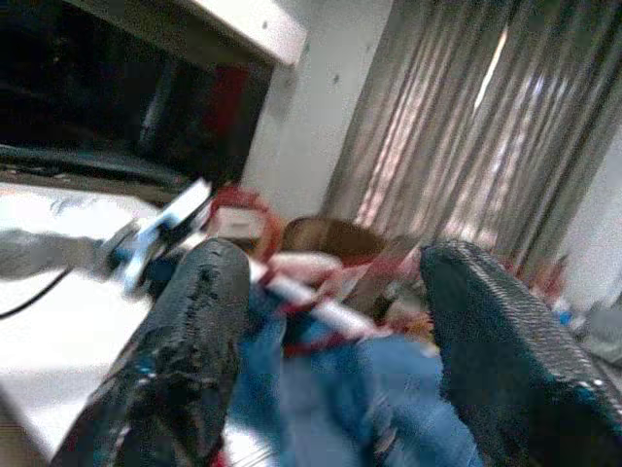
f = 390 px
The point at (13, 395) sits 0.403 meters from the camera.
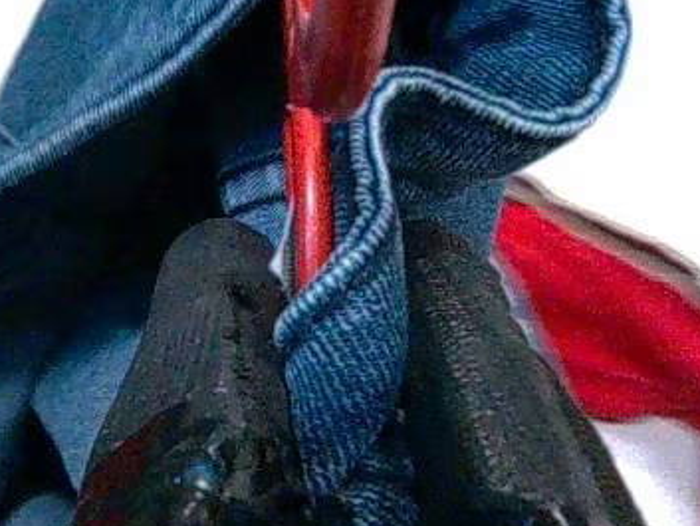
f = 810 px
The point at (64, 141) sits 0.099 meters from the camera.
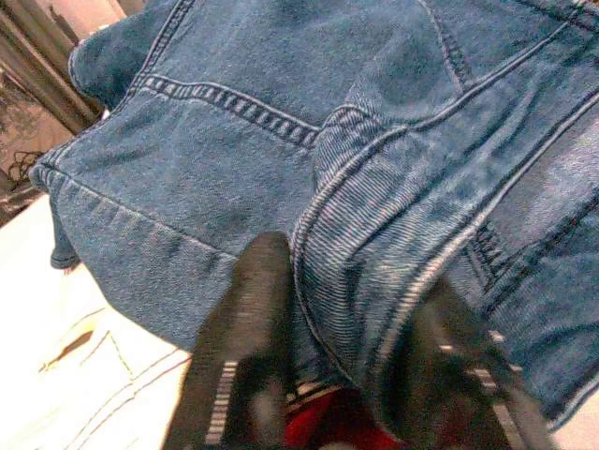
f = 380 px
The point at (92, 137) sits 0.189 meters from the camera.
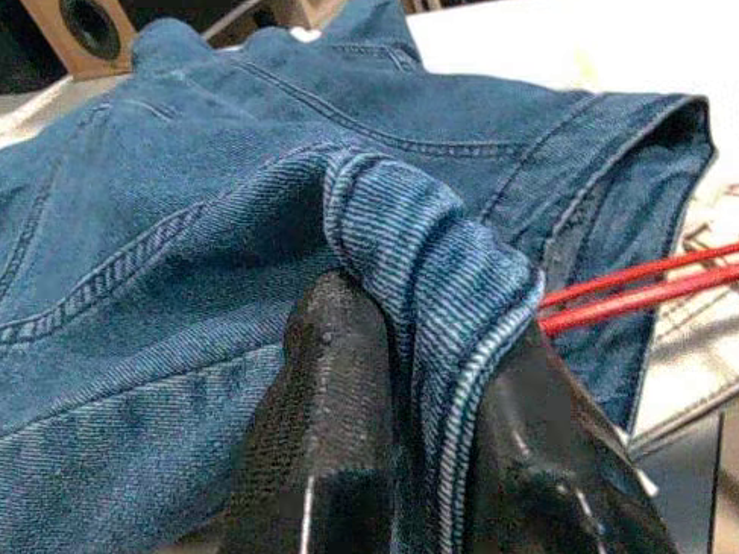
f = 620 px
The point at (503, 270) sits 0.072 meters from the camera.
